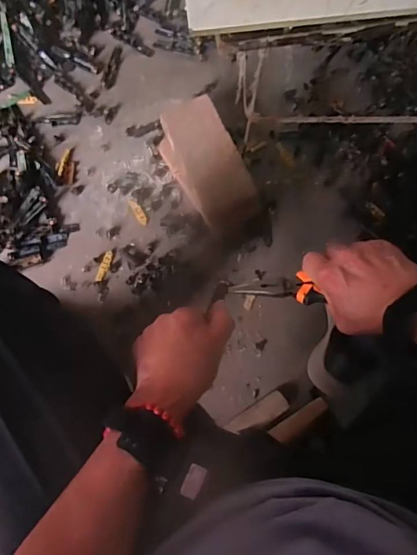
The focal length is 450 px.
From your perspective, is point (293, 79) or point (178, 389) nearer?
point (178, 389)

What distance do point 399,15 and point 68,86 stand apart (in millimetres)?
649

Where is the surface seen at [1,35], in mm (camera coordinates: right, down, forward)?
(-390, -457, 840)

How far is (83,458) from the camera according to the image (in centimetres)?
34.3

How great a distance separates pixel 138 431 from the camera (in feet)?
1.106

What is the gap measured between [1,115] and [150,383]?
2.395ft

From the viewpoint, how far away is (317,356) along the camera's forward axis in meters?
0.708

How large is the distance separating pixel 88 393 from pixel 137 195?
1.774 feet

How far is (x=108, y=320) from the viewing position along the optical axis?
2.625 ft

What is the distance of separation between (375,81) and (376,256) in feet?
2.110

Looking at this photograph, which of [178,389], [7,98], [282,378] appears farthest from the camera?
[7,98]

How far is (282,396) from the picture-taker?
0.760 meters

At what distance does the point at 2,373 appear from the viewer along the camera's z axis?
1.102 feet

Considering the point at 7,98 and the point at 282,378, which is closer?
the point at 282,378

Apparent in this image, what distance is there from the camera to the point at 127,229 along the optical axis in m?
0.840

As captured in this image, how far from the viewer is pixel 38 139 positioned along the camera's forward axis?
0.857 m

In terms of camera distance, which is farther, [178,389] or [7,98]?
[7,98]

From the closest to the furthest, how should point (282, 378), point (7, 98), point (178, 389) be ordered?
1. point (178, 389)
2. point (282, 378)
3. point (7, 98)

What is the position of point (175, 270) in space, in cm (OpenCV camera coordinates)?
(-6.0, -1.2, 82.0)

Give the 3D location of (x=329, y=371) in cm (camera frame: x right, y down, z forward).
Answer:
(18.5, 14.4, 68.0)

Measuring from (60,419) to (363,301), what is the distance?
0.268 meters

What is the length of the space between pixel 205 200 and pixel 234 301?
0.611ft

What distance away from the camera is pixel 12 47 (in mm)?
851
